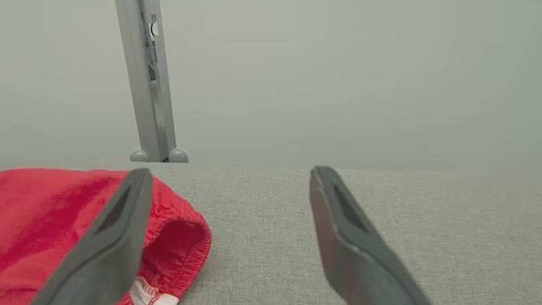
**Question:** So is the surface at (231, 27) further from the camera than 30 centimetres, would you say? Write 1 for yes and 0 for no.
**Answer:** 1

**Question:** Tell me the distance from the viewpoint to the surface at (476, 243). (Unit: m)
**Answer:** 0.338 metres

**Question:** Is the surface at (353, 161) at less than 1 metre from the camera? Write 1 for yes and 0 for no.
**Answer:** 1

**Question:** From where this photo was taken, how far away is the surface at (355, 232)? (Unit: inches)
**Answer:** 3.4 inches

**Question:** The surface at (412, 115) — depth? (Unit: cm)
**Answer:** 68.5 centimetres

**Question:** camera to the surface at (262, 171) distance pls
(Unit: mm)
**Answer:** 439 millimetres

